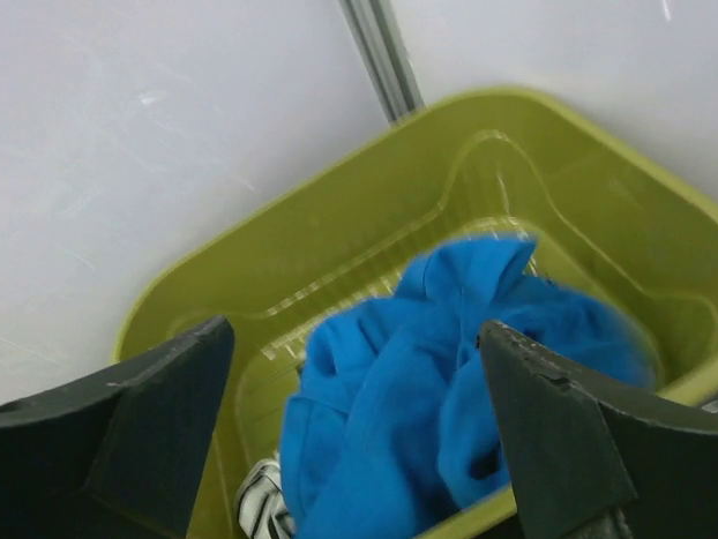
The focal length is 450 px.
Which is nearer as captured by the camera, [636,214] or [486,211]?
[636,214]

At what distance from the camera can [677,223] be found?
25.5cm

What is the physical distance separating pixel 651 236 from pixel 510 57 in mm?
165

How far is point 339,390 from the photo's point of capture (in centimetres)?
30.0

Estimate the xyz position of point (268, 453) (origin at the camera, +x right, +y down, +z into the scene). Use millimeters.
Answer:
(-81, 164, 400)

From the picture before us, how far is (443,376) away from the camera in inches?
11.16

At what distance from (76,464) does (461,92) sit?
1.213 feet

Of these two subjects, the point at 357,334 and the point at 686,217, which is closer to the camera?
the point at 686,217

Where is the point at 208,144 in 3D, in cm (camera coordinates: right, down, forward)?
(-12.3, -10.2, 36.8)

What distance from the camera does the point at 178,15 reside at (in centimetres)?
31.3

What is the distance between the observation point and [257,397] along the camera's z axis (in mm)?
445

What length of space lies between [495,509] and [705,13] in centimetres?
26.1

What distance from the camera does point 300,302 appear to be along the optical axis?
44.8 cm

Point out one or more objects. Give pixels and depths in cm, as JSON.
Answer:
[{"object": "striped garment", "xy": [261, 504], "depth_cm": 31.4}, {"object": "green bin", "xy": [337, 211], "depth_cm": 39.9}]

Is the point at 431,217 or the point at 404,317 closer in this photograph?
the point at 404,317

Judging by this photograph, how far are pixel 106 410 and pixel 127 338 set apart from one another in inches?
12.16

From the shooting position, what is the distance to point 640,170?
0.870 feet

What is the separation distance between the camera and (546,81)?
0.327m
